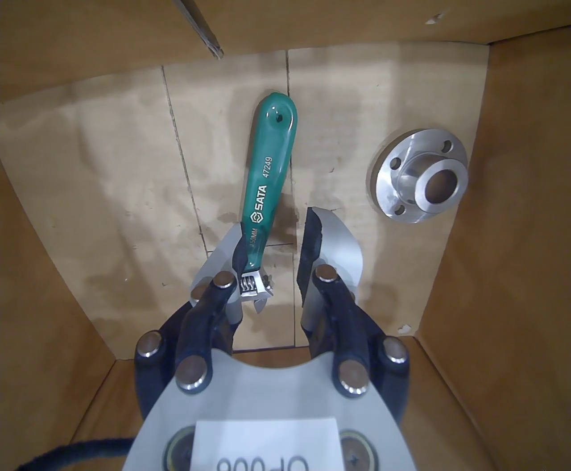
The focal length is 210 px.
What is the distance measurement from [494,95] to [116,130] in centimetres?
20.6

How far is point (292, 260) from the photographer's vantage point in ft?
0.50

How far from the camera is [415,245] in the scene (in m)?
0.15

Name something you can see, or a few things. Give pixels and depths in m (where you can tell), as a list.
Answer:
- metal flange (420, 175): 0.105 m
- wrench (268, 179): 0.117 m
- box (512, 246)

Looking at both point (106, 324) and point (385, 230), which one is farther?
point (106, 324)

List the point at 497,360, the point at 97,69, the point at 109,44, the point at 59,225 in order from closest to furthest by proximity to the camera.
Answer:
the point at 109,44, the point at 97,69, the point at 497,360, the point at 59,225

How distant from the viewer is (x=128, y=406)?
15.9 centimetres

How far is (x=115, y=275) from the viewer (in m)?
0.15

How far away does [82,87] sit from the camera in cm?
10.2

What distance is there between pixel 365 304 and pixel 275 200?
0.398ft

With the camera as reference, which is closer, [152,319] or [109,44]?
[109,44]

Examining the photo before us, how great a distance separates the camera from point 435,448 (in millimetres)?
124

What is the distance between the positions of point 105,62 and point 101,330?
20.0 centimetres

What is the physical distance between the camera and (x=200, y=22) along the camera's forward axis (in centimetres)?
6.5

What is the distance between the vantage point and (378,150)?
0.400 ft

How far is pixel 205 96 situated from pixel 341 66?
7.1 cm

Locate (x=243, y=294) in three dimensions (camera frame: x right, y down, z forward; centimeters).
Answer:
(-2.4, 4.8, 15.3)

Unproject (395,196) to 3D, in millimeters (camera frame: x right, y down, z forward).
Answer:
(71, -19, 125)
